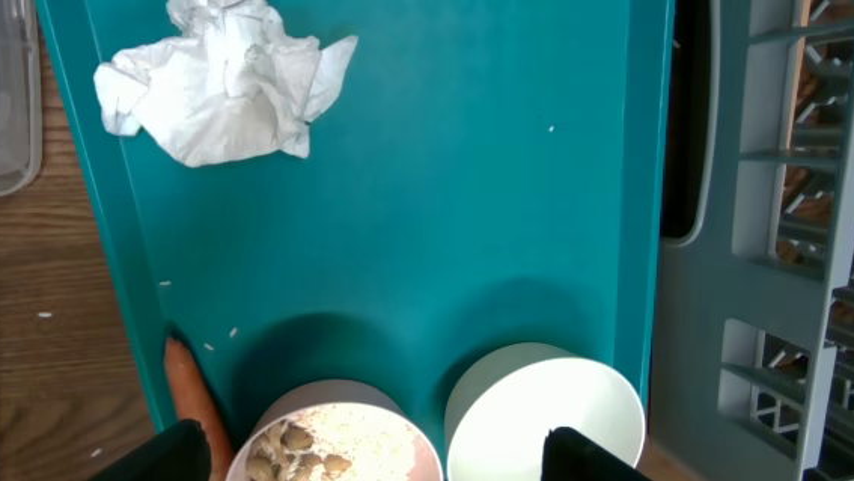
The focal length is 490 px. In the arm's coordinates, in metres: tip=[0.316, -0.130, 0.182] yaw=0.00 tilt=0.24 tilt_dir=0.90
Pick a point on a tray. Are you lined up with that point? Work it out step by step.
Tray: at (362, 263)
Where the gripper would land: (328, 244)
Offset right in the picture ≈ 0.019 m
Offset up in the picture ≈ -0.011 m
Picture right, in the arm's axes = (cos(yaw), sin(yaw)) = (cos(0.00), sin(0.00)) = (1.000, 0.000)
Picture up, in the arm's axes = (-sin(yaw), cos(yaw)) = (0.000, 1.000)
Move = offset right × picture right + offset up × picture up = 0.019 × (1.000, 0.000) + (-0.011) × (0.000, 1.000) = (0.019, -0.011) m
Goal = tip + move = (0.316, -0.130) + (0.019, -0.011) = (0.335, -0.141) m
Length of the move = √(0.019² + (-0.011)²) = 0.022 m
Lined up (within 0.02 m)? 0.022 ≥ 0.02, so no
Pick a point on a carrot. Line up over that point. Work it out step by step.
Carrot: at (187, 385)
Where the gripper would land: (328, 244)
Offset right in the picture ≈ -0.079 m
Offset up in the picture ≈ -0.075 m
Picture right, in the arm's axes = (cos(yaw), sin(yaw)) = (cos(0.00), sin(0.00)) = (1.000, 0.000)
Picture up, in the arm's axes = (-sin(yaw), cos(yaw)) = (0.000, 1.000)
Move = offset right × picture right + offset up × picture up = -0.079 × (1.000, 0.000) + (-0.075) × (0.000, 1.000) = (-0.079, -0.075) m
Goal = tip + move = (0.316, -0.130) + (-0.079, -0.075) = (0.237, -0.205) m
Length of the move = √((-0.079)² + (-0.075)²) = 0.109 m
Lined up before the move (within 0.02 m)? 0.109 ≥ 0.02, so no
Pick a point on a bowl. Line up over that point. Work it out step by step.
Bowl: at (532, 389)
Where the gripper would land: (328, 244)
Offset right in the picture ≈ 0.120 m
Offset up in the picture ≈ -0.089 m
Picture right, in the arm's axes = (cos(yaw), sin(yaw)) = (cos(0.00), sin(0.00)) = (1.000, 0.000)
Picture up, in the arm's axes = (-sin(yaw), cos(yaw)) = (0.000, 1.000)
Move = offset right × picture right + offset up × picture up = 0.120 × (1.000, 0.000) + (-0.089) × (0.000, 1.000) = (0.120, -0.089) m
Goal = tip + move = (0.316, -0.130) + (0.120, -0.089) = (0.436, -0.219) m
Length of the move = √(0.120² + (-0.089)²) = 0.149 m
Lined up before the move (within 0.02 m)? 0.149 ≥ 0.02, so no
